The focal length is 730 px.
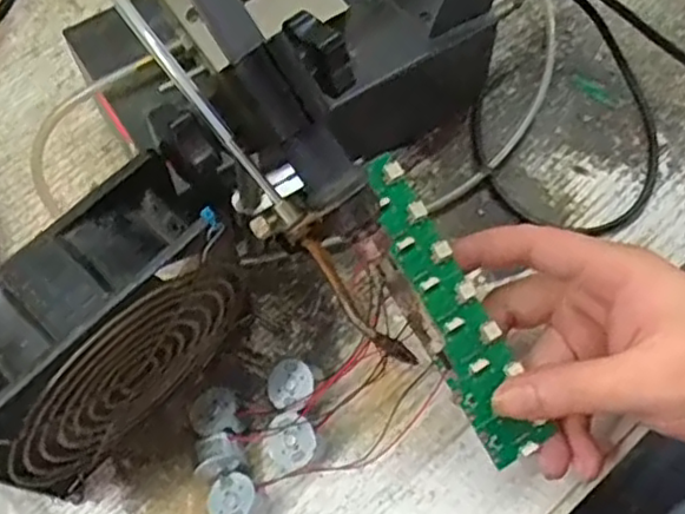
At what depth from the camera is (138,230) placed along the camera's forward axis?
268 mm

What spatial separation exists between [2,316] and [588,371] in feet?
0.715

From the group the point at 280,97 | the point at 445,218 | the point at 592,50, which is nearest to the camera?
the point at 280,97

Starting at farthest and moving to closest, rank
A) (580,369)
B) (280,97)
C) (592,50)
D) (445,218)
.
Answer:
(592,50)
(445,218)
(580,369)
(280,97)

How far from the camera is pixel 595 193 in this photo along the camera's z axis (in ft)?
1.298

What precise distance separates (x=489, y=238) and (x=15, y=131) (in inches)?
10.78

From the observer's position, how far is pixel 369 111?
1.433 ft

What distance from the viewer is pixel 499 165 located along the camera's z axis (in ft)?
1.304

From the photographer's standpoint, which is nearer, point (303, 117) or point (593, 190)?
point (303, 117)

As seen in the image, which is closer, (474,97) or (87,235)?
(87,235)

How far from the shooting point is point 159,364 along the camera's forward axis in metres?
0.299

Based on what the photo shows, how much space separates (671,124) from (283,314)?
0.777 feet

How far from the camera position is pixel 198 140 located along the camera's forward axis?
0.255 m

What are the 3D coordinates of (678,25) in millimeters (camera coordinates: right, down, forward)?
(195, -134, 437)

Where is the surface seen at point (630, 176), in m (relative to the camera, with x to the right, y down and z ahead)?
(0.152, -0.043, 0.398)

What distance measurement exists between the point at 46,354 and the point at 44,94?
0.771ft

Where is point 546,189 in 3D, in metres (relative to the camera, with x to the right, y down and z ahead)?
(0.108, -0.036, 0.397)

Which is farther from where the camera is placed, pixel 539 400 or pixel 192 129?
pixel 539 400

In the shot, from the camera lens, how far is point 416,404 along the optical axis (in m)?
0.346

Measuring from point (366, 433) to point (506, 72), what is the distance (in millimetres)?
223

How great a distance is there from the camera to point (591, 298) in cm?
31.1

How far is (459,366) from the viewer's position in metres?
0.309

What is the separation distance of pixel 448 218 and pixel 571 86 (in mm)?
110
